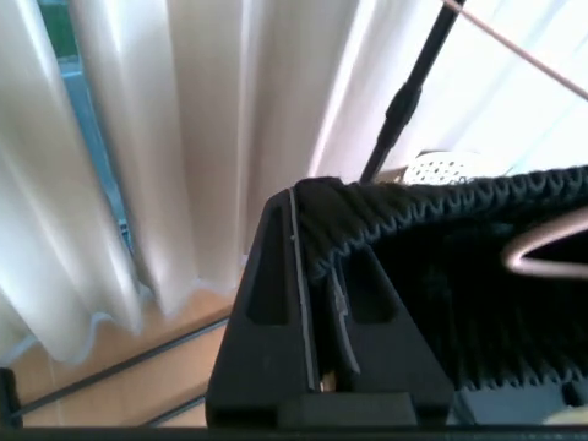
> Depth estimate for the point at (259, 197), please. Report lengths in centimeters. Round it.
Maybe 101 cm.
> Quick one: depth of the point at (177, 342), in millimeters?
Estimated at 1131 mm.
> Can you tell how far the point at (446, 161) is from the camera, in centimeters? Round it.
Approximately 128 cm.
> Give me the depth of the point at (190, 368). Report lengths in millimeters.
1100 mm from the camera.
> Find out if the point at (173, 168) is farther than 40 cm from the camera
Yes.
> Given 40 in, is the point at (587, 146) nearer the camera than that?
No.
